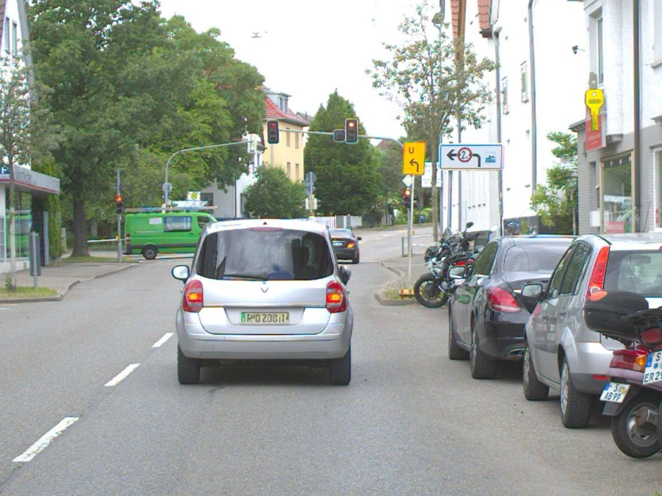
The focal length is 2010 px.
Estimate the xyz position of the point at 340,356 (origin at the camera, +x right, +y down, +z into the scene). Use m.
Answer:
(0.09, 0.97, 18.25)

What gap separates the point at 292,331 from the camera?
18.2m

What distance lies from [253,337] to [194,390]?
3.10 ft

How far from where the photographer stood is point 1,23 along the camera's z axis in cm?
6132

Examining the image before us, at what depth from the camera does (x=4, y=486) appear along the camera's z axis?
11.9 meters

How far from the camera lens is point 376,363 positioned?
22.4m

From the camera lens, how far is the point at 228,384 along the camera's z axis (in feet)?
63.4

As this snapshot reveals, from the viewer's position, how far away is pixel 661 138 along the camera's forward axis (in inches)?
1406

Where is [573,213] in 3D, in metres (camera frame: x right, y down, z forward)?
(5.83, -0.84, 48.51)

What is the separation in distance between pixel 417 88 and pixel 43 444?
89.6 feet

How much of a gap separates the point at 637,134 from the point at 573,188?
12.1 m

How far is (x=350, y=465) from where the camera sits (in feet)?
42.2

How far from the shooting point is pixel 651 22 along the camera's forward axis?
36941 millimetres

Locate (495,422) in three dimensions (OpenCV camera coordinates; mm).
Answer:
(1281, 1348, 15680)

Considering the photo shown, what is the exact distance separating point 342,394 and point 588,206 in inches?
1204

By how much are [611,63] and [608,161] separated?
2.50 m

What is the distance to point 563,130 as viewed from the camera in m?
50.5

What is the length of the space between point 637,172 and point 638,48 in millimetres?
3638
